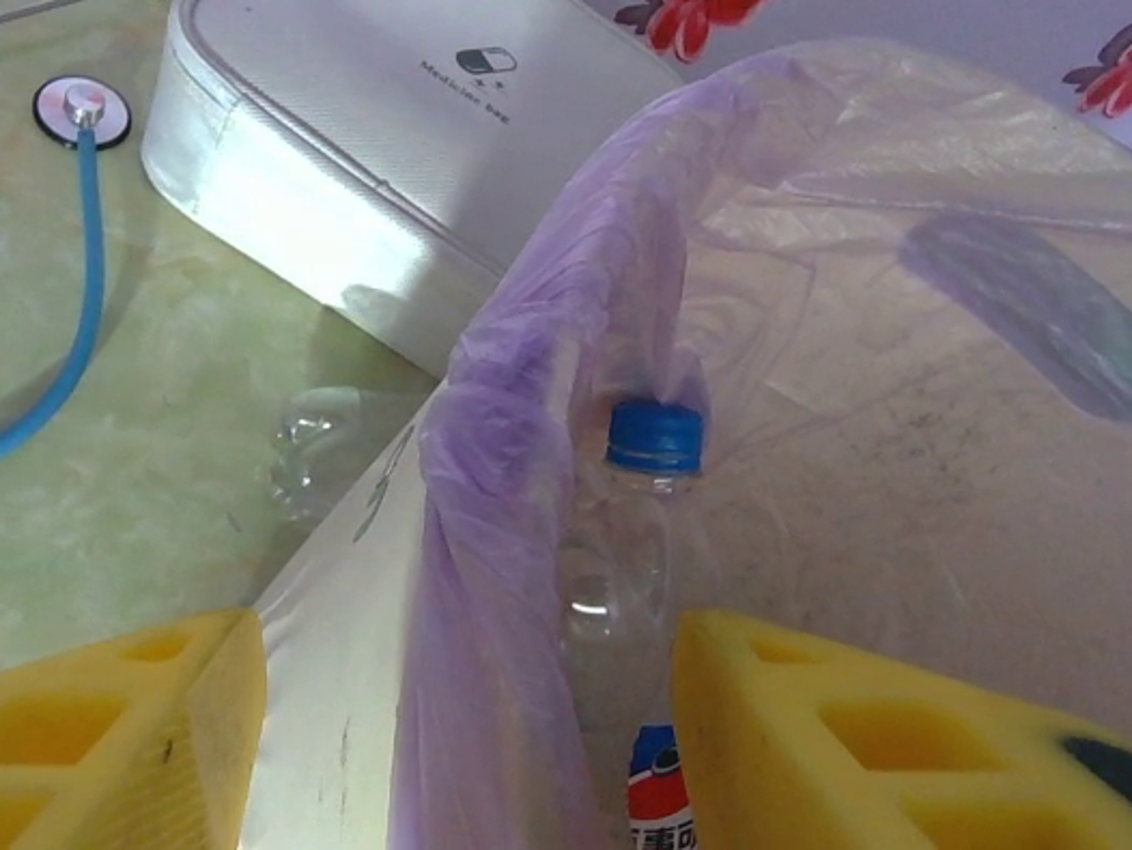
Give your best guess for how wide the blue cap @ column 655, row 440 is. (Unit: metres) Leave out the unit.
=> 0.022
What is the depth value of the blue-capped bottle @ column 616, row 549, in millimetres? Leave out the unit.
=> 293
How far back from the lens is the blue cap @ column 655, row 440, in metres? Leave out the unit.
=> 0.271
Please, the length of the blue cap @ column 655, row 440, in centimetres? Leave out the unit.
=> 3.2
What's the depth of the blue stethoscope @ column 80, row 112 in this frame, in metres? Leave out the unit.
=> 0.416
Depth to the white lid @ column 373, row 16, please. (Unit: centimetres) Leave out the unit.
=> 41.8
